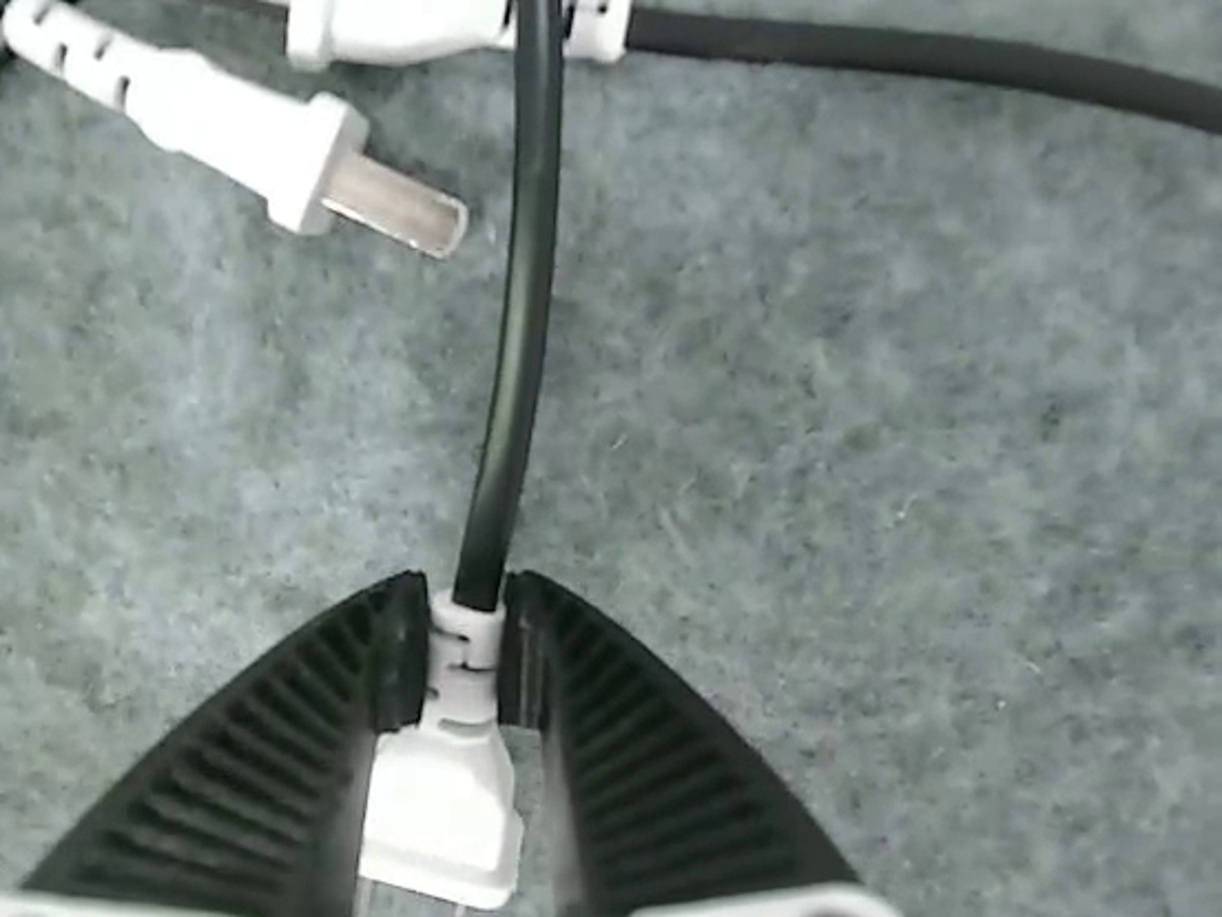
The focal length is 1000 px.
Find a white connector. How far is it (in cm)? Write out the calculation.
Location: (295, 151)
Edge pixels: (72, 7), (448, 253)
Span in the image = √((448 − 72)² + (253 − 7)²) = 449 px
Real span ≈ 5.5 cm
Depth = focal length × real span / span in the image = 1000 × 5.5 / 449 = 12.2 cm
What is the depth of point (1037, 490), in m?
0.139
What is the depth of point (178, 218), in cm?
13.4
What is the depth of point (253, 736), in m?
0.096
